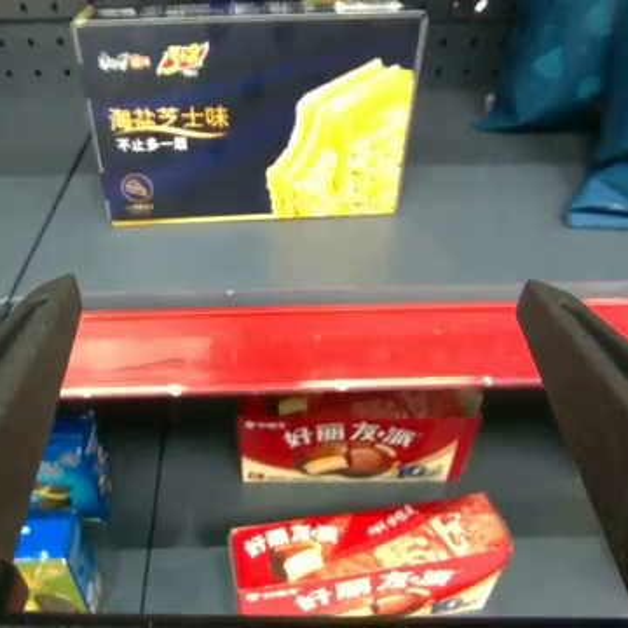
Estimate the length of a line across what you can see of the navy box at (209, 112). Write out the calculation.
True size ~ 18.8 cm
Edge pixels: (89, 117), (415, 105)
Apparent size = sqrt((415 - 89)**2 + (117 - 105)**2) = 326 px
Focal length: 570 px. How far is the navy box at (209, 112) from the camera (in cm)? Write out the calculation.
Depth = focal length * true size / apparent size = 570 * 18.8 / 326 = 32.9 cm
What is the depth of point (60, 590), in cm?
54.0
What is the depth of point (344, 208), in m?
0.363
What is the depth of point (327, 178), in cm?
35.4
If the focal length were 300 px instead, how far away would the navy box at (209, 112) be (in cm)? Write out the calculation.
Depth = focal length * true size / apparent size = 300 * 18.8 / 326 = 17.3 cm
